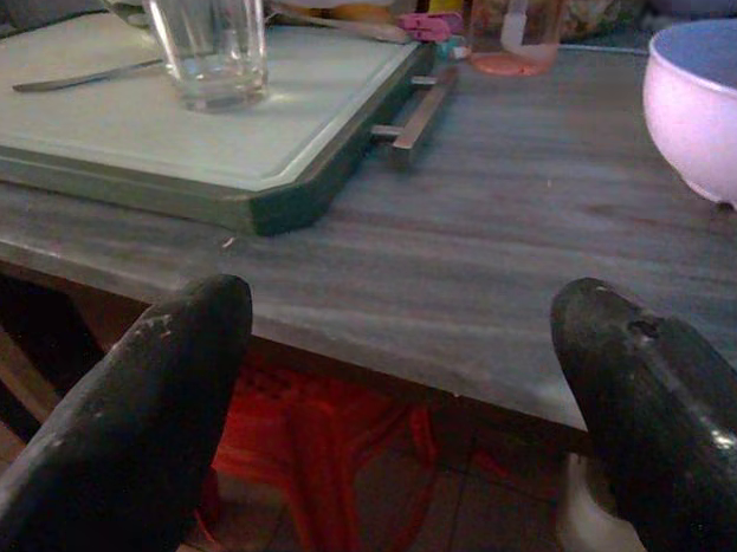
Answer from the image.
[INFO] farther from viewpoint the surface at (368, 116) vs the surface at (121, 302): the surface at (368, 116)
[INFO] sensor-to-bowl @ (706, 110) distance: 19.3 cm
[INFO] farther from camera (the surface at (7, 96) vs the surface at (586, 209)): the surface at (7, 96)
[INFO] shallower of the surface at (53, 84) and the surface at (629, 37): the surface at (53, 84)
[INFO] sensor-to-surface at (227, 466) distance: 51.8 cm
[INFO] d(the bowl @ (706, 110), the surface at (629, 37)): 32.9 cm
